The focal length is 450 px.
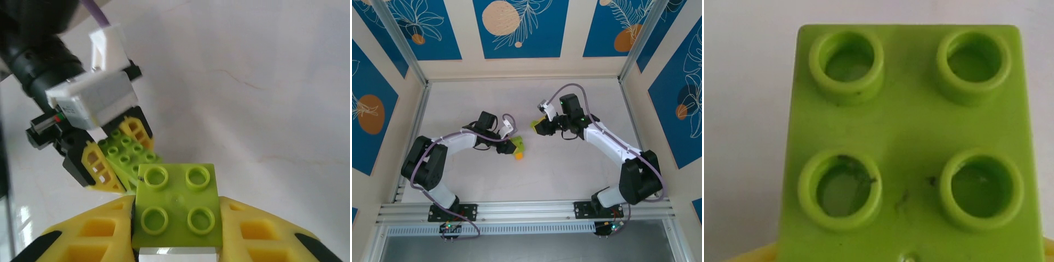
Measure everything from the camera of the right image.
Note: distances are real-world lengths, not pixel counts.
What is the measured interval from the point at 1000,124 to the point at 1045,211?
0.504 feet

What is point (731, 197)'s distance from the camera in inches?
5.93

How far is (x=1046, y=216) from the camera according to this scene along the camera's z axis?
19.7cm

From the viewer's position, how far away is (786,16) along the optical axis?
0.570ft

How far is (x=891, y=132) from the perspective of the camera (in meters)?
0.060

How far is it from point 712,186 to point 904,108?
108 millimetres

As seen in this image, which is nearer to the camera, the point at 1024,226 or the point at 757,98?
the point at 1024,226

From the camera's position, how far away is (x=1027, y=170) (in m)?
0.058

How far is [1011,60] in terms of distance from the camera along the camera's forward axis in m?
0.061

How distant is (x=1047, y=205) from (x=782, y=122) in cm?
12.1

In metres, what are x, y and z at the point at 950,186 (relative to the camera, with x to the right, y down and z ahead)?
(0.009, 0.007, 0.058)

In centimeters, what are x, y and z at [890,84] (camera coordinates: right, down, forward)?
(0.2, -0.6, 6.1)

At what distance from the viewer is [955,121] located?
0.060 metres

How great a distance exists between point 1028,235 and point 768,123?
0.398 ft

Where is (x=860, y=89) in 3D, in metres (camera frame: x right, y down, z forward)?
(-0.002, -0.005, 0.058)

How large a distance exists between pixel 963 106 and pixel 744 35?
12.6 centimetres

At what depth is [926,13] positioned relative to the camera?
200 millimetres

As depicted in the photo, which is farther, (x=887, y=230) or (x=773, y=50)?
(x=773, y=50)

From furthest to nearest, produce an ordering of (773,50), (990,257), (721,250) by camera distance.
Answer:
(773,50) → (721,250) → (990,257)

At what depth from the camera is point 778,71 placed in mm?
167

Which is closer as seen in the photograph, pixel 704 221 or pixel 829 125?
pixel 829 125

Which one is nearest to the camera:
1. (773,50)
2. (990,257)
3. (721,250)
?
(990,257)
